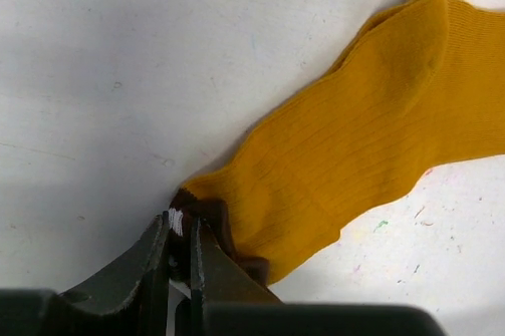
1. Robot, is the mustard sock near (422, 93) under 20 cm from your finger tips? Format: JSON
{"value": true}
